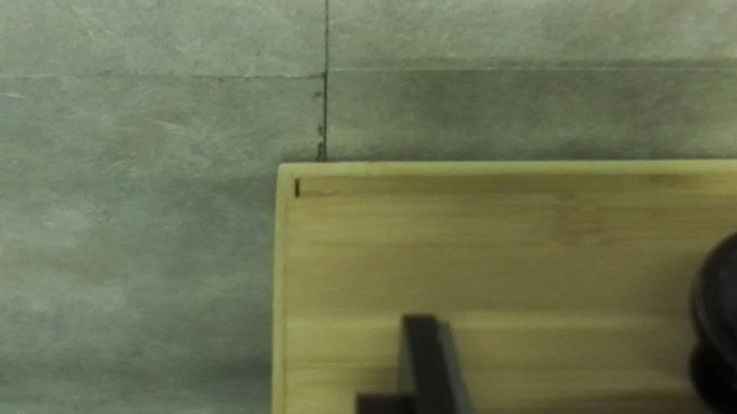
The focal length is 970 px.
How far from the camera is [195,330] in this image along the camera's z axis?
1.379 ft

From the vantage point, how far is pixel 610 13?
0.881ft

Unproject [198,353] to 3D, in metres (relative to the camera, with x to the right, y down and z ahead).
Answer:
(-0.079, 0.068, 0.440)

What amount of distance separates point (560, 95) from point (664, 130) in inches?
1.61

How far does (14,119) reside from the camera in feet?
0.965

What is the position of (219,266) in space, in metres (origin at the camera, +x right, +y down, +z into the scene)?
(-0.058, 0.023, 0.373)

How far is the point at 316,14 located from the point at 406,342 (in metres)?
0.145

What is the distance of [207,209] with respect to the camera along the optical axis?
0.340 metres

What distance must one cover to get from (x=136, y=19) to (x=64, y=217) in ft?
0.345

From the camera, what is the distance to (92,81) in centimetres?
28.1

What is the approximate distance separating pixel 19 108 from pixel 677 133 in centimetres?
20.2

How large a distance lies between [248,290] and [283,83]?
129 mm

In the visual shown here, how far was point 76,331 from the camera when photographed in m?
0.417

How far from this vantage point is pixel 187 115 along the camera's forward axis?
29.6 cm

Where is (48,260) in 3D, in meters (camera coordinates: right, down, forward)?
(-0.122, 0.020, 0.365)

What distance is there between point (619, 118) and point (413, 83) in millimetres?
67

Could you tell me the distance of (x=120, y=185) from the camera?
325 mm

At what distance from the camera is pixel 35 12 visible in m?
0.259
